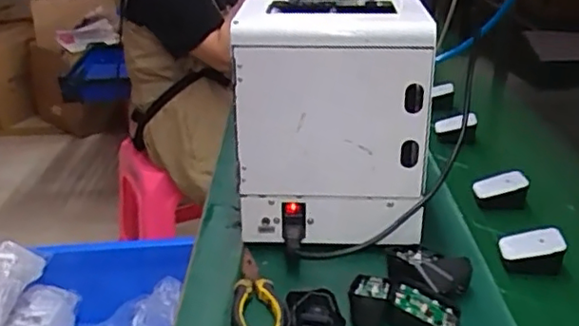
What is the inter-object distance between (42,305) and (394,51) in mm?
643

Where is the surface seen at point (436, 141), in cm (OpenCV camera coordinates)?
(25.2, -3.7, 105.2)

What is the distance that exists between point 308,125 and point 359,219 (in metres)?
0.130

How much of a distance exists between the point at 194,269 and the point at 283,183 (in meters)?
0.141

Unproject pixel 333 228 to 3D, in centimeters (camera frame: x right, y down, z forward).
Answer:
(5.2, 7.7, 72.9)

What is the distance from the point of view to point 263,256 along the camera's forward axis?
729mm

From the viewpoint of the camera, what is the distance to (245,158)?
2.301ft

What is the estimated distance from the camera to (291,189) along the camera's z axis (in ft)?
2.319

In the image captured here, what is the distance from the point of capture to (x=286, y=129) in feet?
2.206

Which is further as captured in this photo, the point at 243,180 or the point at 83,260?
the point at 83,260

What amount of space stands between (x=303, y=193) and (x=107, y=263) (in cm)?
44.0

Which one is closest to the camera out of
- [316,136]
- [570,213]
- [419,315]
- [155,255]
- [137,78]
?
[419,315]

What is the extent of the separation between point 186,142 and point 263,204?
78.5 centimetres

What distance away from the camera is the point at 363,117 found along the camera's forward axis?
2.154ft

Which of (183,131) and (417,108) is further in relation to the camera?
(183,131)

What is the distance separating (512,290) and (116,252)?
1.979ft

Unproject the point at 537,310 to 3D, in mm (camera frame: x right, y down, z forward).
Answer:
(284, 169, 707)

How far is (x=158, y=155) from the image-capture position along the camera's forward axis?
5.173 ft

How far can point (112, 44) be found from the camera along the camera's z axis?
9.102 feet

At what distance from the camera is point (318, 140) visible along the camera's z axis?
671 millimetres

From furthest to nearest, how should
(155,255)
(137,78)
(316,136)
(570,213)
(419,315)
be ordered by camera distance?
1. (137,78)
2. (155,255)
3. (570,213)
4. (316,136)
5. (419,315)

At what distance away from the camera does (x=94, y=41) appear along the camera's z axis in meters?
2.737
